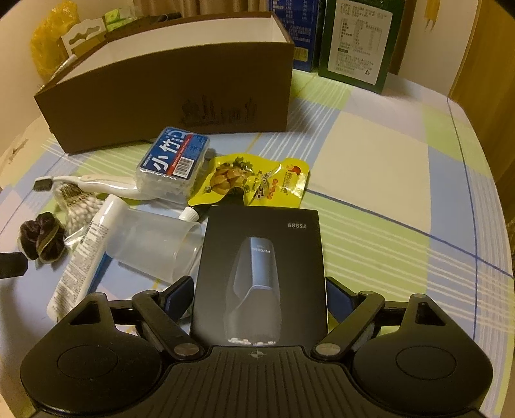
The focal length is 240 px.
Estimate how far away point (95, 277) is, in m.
0.174
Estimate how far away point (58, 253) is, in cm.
17.8
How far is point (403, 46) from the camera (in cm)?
79.6
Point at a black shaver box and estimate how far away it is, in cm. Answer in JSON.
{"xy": [260, 292], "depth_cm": 11.4}
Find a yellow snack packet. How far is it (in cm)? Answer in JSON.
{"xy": [267, 183], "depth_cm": 22.3}
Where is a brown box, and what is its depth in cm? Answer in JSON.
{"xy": [215, 73], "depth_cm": 20.6}
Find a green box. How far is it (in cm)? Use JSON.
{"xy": [360, 29], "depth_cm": 26.5}
